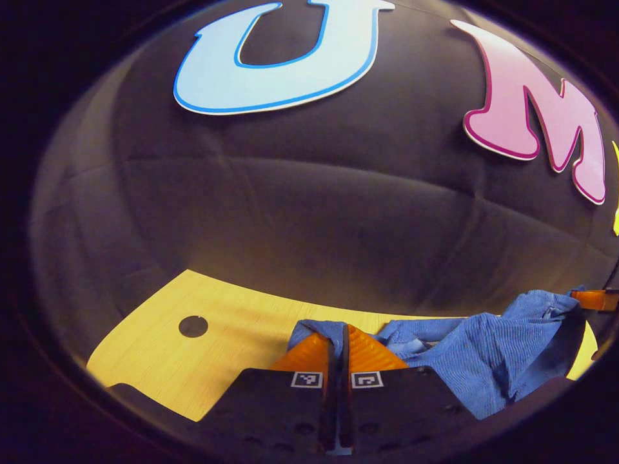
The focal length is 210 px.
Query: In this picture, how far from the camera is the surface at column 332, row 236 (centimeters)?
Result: Approximately 26.1 centimeters.
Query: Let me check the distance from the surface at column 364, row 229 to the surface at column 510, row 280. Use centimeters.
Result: Approximately 26.9 centimeters.
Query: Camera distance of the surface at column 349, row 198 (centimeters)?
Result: Approximately 22.8 centimeters.
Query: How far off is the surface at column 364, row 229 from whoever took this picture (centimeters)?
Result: Approximately 24.3 centimeters.
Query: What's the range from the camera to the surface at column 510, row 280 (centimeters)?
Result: Approximately 20.1 centimeters.
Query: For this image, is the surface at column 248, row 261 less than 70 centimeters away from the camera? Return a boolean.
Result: True
